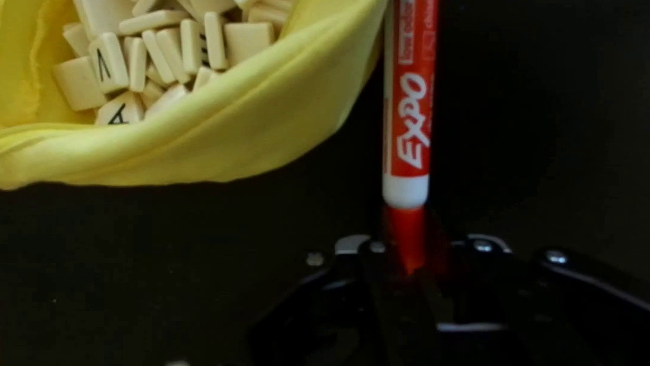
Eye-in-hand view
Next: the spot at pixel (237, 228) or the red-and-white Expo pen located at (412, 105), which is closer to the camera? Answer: red-and-white Expo pen located at (412, 105)
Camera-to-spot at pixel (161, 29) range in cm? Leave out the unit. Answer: 15.4
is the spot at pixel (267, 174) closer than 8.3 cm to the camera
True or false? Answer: false
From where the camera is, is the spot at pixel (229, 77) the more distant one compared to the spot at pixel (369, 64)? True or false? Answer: false
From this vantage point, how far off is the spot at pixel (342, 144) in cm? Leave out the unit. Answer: 18.3
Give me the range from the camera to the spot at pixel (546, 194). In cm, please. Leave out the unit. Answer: 17.4
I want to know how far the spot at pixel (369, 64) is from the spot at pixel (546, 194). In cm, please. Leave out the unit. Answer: 8.8
